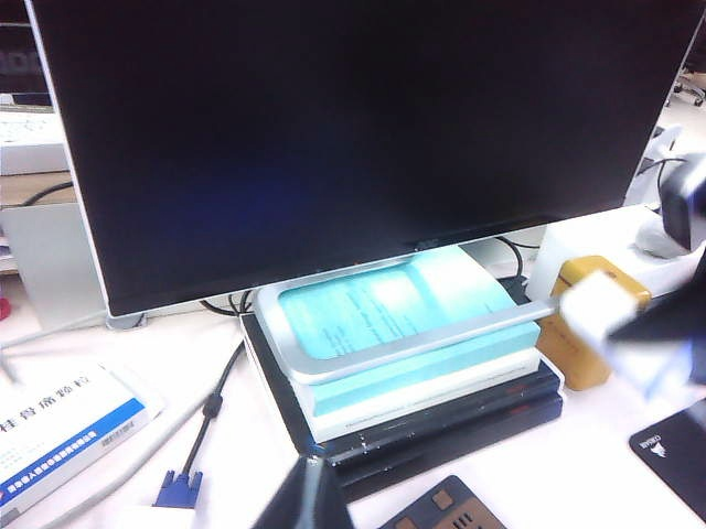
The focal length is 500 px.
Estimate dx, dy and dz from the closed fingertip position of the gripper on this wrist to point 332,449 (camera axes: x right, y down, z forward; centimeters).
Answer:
(-1.7, 12.2, 34.1)

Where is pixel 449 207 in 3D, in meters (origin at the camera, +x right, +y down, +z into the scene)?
(0.077, -0.052, 0.444)

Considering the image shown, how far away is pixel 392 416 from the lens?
463 mm

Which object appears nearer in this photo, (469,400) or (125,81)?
(125,81)

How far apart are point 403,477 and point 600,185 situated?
14.05 inches

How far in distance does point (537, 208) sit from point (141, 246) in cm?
36.5

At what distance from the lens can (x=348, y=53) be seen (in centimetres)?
32.2

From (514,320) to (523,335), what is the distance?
0.058ft

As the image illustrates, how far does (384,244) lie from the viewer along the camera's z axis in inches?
17.13

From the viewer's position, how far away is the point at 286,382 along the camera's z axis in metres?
0.490

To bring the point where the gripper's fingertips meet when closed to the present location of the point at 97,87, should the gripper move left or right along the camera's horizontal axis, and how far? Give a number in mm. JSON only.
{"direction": "left", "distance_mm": 135}

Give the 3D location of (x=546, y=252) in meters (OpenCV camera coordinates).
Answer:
(0.239, -0.017, 0.652)

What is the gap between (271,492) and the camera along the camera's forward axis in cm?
45.1

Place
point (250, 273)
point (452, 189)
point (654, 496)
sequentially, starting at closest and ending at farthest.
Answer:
1. point (250, 273)
2. point (452, 189)
3. point (654, 496)

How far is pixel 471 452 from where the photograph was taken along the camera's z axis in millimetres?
501

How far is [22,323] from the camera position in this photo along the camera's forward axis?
0.589 metres

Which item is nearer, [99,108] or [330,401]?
[99,108]

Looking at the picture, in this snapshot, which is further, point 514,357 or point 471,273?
point 471,273

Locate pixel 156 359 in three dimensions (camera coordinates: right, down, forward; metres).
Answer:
(-0.232, 0.106, 0.564)

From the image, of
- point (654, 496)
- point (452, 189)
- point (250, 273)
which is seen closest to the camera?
point (250, 273)

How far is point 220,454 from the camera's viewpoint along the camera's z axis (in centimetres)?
47.6

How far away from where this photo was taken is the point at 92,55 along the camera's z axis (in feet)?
0.866

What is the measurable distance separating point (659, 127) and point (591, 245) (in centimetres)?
24.8

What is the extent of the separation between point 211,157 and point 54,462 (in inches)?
12.26

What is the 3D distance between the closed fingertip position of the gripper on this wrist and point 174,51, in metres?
0.260

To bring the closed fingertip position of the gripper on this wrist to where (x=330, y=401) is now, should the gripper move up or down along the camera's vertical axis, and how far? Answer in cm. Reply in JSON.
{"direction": "down", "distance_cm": 7.9}

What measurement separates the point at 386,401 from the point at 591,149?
31.0cm
